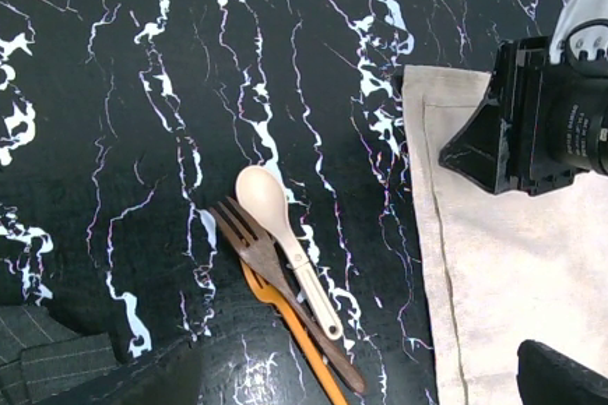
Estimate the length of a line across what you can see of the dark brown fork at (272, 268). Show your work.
Physical span ≈ 16.2 cm
Edges: (220, 202), (365, 384)
Span in pixels = √((365 − 220)² + (384 − 202)²) = 233 px
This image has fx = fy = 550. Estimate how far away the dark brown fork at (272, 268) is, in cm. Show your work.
Depth = focal length × physical span ÷ span in pixels = 550 × 16.2 ÷ 233 = 38.2 cm
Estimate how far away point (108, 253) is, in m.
0.340
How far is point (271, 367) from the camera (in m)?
0.372
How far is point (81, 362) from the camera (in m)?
0.306
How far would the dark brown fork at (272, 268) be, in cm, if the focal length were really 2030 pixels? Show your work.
Depth = focal length × physical span ÷ span in pixels = 2030 × 16.2 ÷ 233 = 141.1 cm
